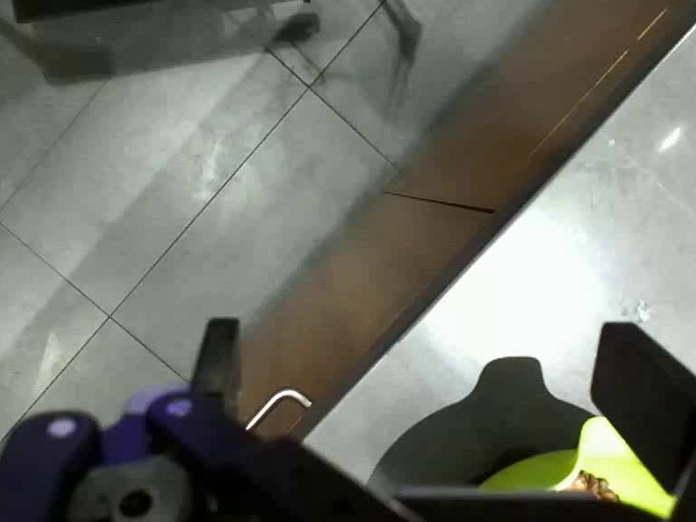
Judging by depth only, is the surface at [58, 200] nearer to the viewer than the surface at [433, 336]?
Nope.

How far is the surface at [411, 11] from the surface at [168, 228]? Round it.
Approximately 0.6 meters.

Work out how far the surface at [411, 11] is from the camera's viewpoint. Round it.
Approximately 1.3 meters.

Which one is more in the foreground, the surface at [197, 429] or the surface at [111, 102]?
The surface at [197, 429].

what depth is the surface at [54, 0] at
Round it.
Approximately 1.1 meters.

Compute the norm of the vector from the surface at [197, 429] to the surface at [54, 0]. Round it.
Approximately 1.2 meters.

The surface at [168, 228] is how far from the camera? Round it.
Approximately 1.3 meters.

